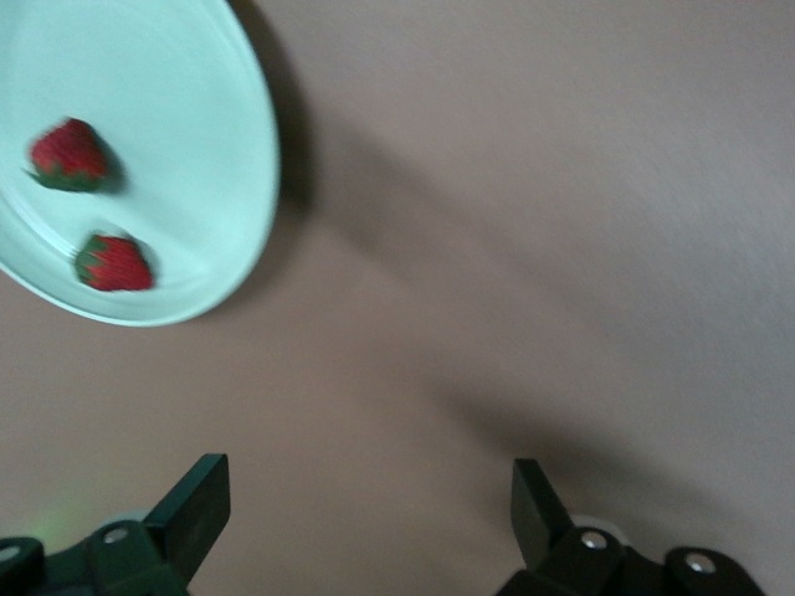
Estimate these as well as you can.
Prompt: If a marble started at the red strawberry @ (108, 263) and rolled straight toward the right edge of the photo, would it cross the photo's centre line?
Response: Yes.

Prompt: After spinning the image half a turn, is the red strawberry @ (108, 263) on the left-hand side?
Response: No.

